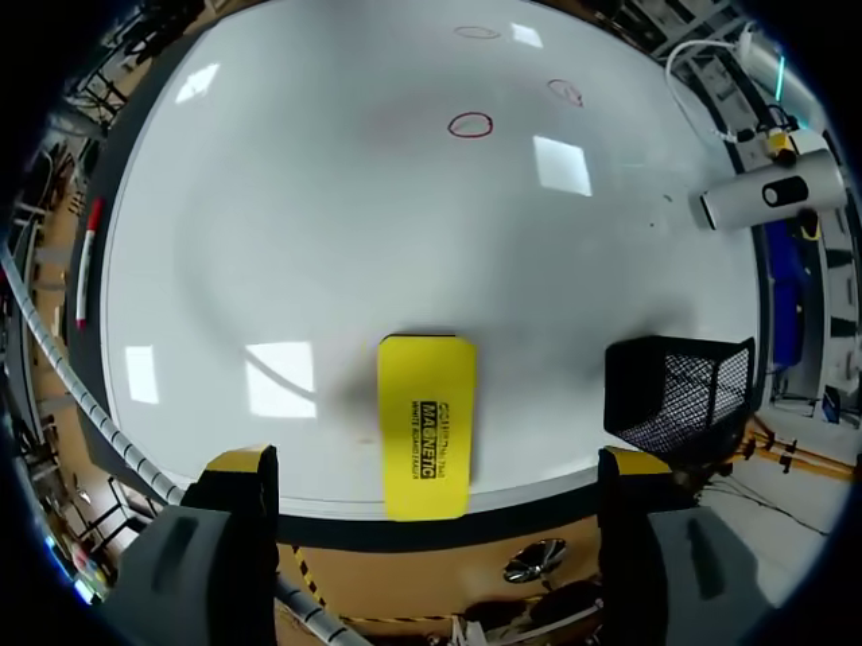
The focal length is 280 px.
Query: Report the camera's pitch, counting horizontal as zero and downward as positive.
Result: 83°
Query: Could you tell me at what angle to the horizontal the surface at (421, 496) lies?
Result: 3°
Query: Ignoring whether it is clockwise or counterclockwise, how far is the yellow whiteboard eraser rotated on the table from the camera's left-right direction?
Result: 89°
